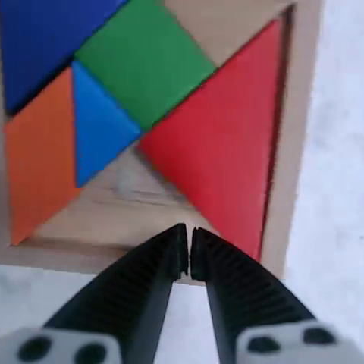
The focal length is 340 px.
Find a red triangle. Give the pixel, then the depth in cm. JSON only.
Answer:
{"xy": [223, 159], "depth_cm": 13.5}

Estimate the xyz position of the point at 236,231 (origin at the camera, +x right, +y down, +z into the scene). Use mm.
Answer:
(23, 21, 143)

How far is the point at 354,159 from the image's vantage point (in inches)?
5.33

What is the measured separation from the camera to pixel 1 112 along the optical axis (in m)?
0.137

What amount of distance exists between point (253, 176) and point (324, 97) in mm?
41

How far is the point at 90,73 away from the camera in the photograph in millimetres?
128

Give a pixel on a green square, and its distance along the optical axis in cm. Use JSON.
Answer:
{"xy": [144, 64], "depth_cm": 12.6}

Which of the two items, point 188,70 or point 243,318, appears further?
point 188,70

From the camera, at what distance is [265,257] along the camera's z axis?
0.480 feet

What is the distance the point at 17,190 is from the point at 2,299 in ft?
0.181

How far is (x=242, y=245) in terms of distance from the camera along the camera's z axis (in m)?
0.145

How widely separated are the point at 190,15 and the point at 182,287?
111 mm

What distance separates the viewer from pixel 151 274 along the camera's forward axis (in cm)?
10.3

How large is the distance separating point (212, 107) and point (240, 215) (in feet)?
0.148

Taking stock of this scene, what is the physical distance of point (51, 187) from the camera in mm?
141

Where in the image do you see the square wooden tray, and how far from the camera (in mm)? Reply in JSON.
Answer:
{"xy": [298, 114], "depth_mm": 130}

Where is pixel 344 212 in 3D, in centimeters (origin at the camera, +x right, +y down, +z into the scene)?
(6.9, 1.3, 14.1)

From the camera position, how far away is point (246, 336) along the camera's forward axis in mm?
73

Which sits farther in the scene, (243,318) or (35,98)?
(35,98)
